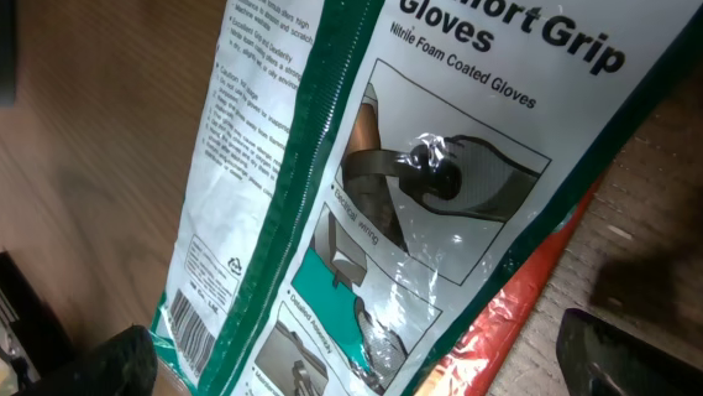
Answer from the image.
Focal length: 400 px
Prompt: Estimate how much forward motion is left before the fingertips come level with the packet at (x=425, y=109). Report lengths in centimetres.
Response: Approx. 2.6 centimetres.

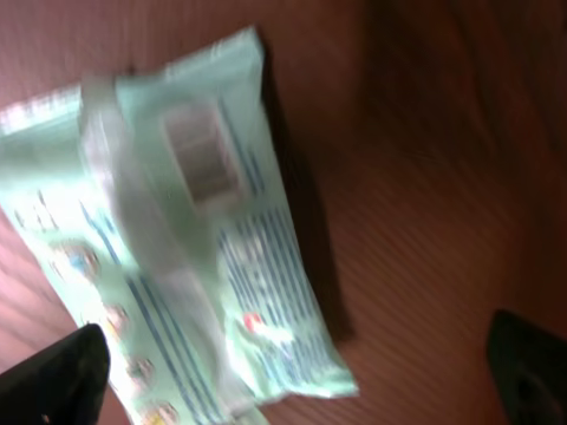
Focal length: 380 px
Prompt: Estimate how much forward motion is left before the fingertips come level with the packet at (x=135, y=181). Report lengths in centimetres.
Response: Approx. 4.4 centimetres.

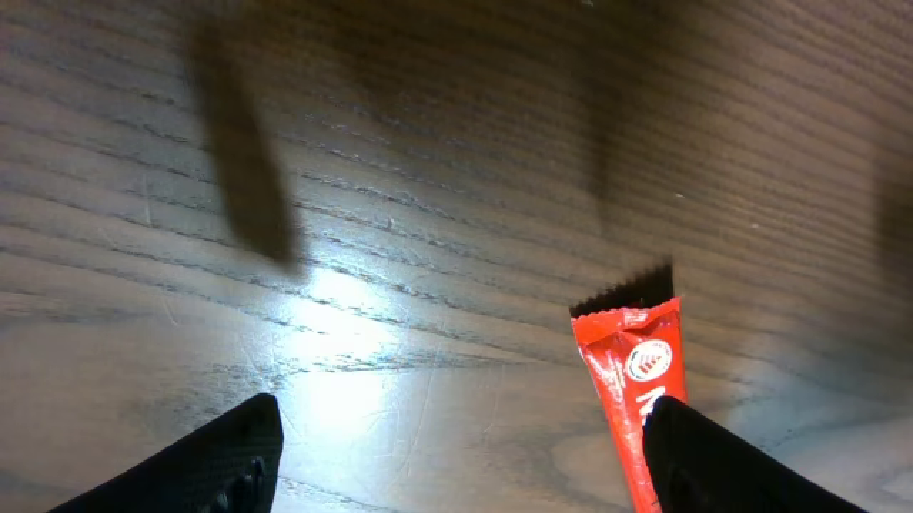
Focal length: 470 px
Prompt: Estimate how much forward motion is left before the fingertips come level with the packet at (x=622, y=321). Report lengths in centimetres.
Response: Approx. 4.6 centimetres.

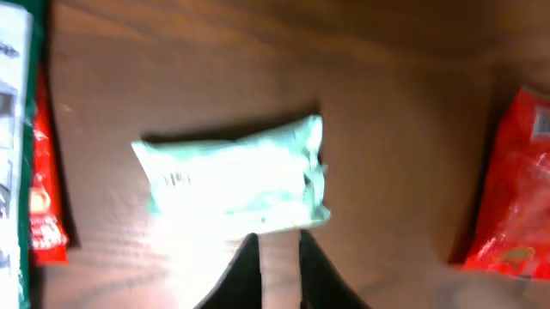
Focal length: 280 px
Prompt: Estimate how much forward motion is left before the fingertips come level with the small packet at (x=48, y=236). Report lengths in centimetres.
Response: Approx. 8.4 centimetres.

